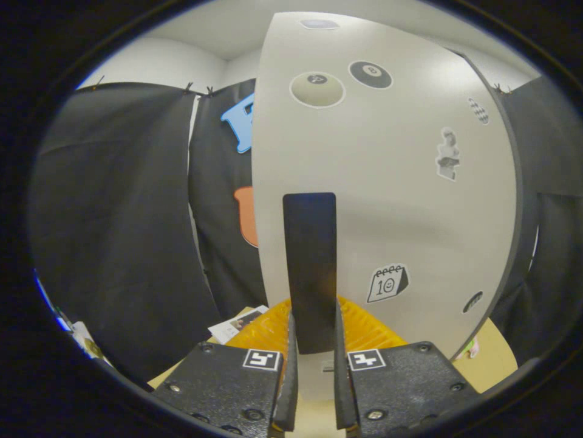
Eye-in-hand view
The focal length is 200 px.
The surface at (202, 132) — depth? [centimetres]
96.0 cm
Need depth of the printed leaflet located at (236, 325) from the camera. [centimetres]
56.1 cm
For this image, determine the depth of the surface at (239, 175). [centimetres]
91.6 cm
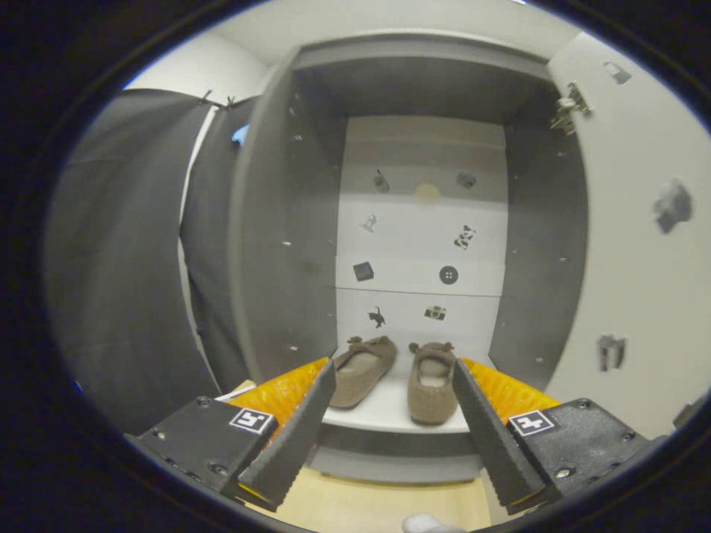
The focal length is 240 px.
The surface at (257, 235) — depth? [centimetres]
24.0 cm
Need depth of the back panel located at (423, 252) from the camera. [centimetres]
46.2 cm
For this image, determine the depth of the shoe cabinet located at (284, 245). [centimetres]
29.5 cm
